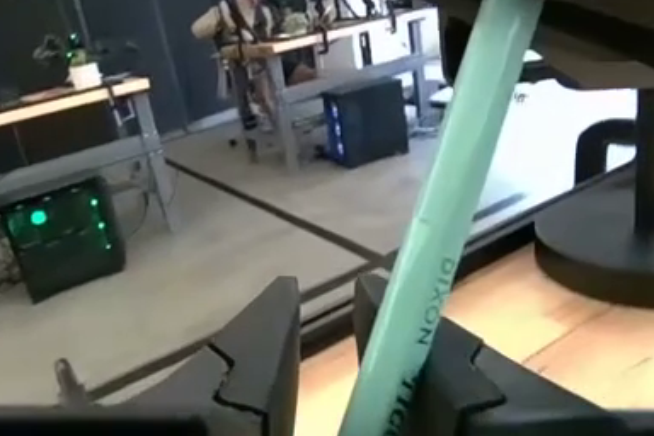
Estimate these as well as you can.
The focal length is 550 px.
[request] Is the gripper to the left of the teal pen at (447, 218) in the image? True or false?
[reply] true
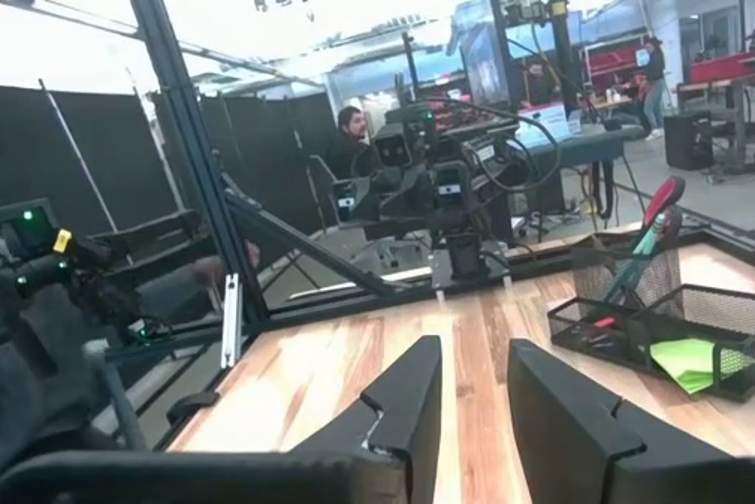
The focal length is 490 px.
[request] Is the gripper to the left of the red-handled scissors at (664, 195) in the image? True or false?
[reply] true
